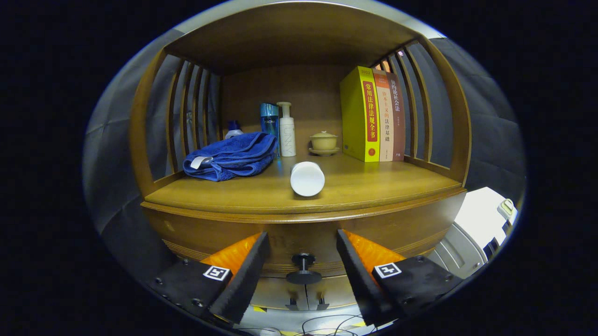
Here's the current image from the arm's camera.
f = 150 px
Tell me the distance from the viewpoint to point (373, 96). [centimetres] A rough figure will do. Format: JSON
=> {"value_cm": 29}
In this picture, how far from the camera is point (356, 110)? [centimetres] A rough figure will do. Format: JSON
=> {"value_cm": 35}
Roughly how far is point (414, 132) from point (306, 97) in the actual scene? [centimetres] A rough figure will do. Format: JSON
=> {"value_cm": 35}
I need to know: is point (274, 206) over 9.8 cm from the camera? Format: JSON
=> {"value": true}
